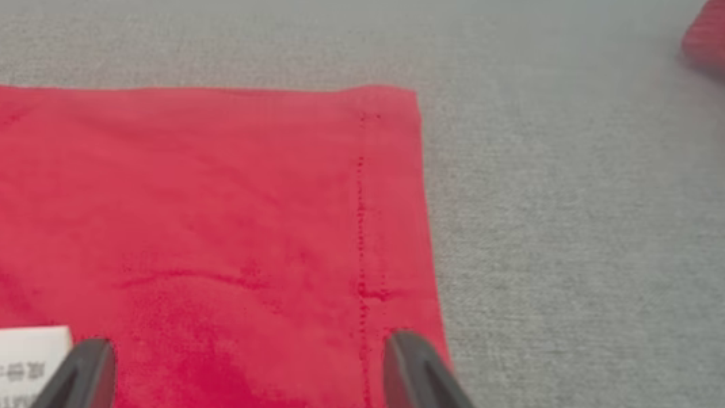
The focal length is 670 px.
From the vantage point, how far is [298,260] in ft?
0.520

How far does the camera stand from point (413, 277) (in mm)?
159

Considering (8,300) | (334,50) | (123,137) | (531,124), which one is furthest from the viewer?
(334,50)

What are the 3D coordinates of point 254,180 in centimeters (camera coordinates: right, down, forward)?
(-2.9, -0.6, 18.0)

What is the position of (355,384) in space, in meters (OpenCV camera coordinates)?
(-0.001, 0.035, 0.130)

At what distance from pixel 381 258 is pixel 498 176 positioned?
55 mm

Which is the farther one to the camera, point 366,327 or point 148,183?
point 148,183

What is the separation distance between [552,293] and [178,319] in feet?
0.290

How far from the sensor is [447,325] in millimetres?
154

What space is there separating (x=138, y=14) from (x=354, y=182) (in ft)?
0.511

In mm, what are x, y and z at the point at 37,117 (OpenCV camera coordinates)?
(-97, -27, 193)

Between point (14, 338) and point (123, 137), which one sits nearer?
point (14, 338)

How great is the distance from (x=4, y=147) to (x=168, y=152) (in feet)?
0.157

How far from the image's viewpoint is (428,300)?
0.154 m

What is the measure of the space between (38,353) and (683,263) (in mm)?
156

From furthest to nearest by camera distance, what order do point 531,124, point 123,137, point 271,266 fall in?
point 531,124 → point 123,137 → point 271,266

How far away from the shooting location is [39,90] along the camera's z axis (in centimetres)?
20.0

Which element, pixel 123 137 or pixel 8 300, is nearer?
pixel 8 300

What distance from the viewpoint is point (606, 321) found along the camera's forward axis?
16.2 centimetres

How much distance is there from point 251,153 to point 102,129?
0.149ft

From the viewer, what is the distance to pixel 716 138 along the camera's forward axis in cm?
23.6

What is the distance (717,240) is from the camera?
0.192 metres

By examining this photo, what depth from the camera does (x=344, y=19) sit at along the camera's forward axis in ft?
0.969
